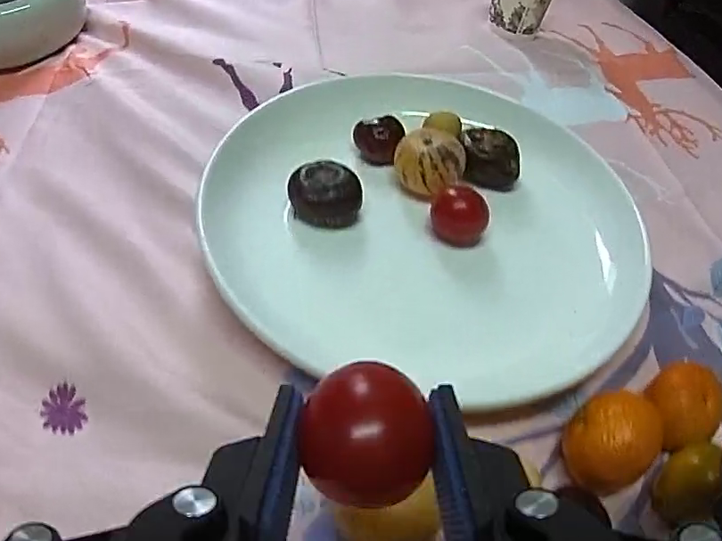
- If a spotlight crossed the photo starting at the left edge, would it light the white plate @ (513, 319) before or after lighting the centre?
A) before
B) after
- B)
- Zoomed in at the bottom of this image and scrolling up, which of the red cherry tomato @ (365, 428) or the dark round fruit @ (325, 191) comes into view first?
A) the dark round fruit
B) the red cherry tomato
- B)
